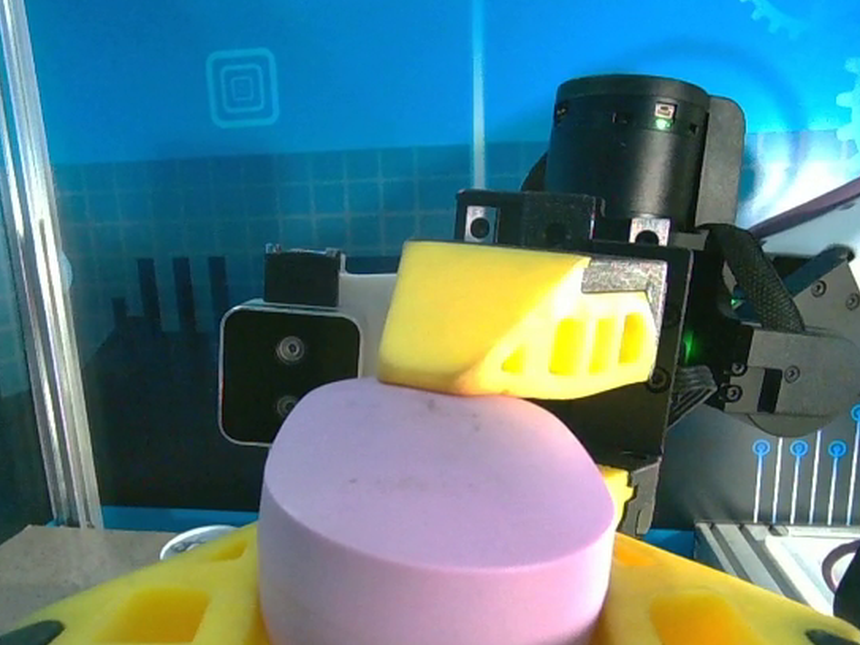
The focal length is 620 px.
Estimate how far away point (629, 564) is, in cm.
7.6
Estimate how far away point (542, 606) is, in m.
0.060
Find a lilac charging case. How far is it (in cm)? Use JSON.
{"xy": [437, 534], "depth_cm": 6.1}
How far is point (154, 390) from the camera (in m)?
0.728
